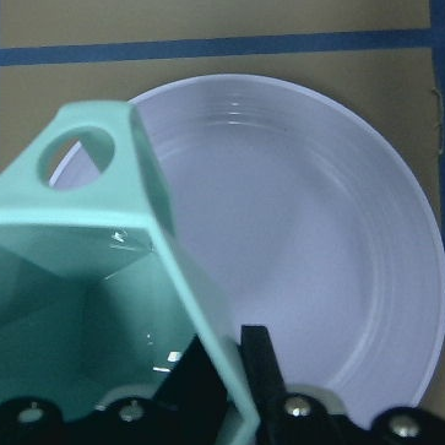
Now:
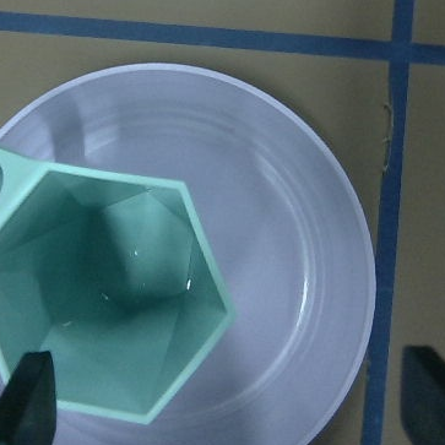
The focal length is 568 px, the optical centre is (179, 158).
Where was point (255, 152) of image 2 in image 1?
[310, 150]
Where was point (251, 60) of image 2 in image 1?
[296, 63]
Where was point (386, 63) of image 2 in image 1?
[429, 49]
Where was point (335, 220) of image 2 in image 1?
[397, 206]
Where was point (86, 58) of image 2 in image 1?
[138, 79]
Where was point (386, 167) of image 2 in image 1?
[442, 150]
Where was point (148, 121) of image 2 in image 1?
[204, 132]
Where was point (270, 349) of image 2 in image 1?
[347, 342]
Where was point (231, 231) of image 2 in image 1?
[295, 229]
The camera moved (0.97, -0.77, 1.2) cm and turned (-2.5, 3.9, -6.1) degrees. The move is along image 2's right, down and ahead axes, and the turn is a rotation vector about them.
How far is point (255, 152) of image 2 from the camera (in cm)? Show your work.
Match in image 1: (310, 150)
Lens distortion: small
With the camera's turn undone = (310, 150) rotated by (2.5, -3.9, 6.1) degrees = (271, 137)
Disparity in x = 271 − 255 = 16 px
Pixels from centre = 271 − 179 = 92 px
Depth = (focal length × move right − pixels from centre × move ahead) ÷ disparity = (568 × 0.97 − 92 × 1.2) ÷ 16 = (550.96 − 110.4) ÷ 16 = 440.56 ÷ 16 = 27.5 cm
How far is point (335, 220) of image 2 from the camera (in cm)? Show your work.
Match in image 1: (397, 206)
Lens distortion: small
With the camera's turn undone = (397, 206) rotated by (2.5, -3.9, 6.1) degrees = (348, 201)
Disparity in y = 201 − 220 = -19 px
Pixels from centre = 201 − 158 = 43 px
Depth = (focal length × move down − pixels from centre × move ahead) ÷ disparity = (568 × (-0.77) − 43 × 1.2) ÷ (-19) = (-437.36 − 51.6) ÷ (-19) = -488.96 ÷ (-19) = 25.7 cm
